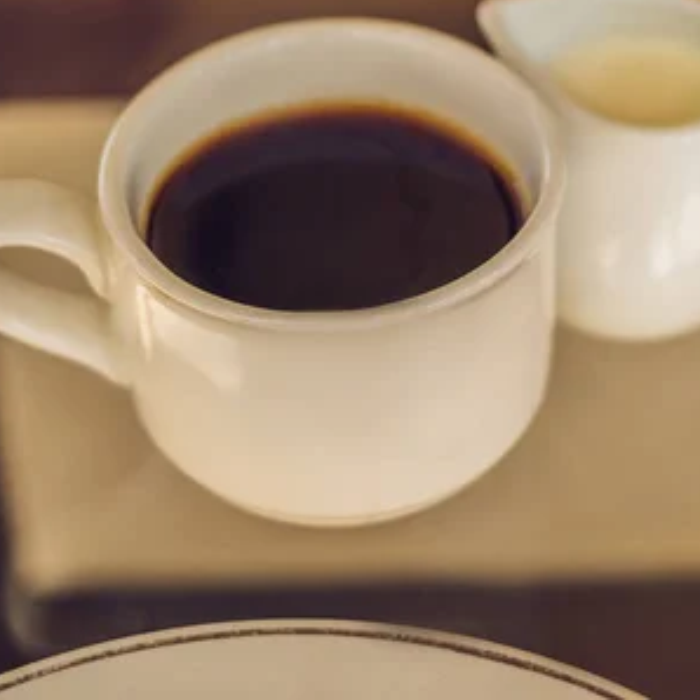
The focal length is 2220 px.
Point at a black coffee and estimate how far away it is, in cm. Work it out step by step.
Location: (332, 210)
Opposite edges: (149, 224), (515, 200)
Span in the image = √((515 - 149)² + (224 - 200)²) = 367 px
Physical span ≈ 6.8 cm
Distance from the camera = focal length · physical span / span in the image = 2220 · 6.8 / 367 = 41.1 cm
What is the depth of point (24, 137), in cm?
49.6
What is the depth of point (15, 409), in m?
0.442
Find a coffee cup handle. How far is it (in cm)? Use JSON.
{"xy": [15, 290], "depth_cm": 40.0}
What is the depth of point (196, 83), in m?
0.410
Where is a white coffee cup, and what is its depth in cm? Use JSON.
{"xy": [290, 367], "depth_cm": 37.4}
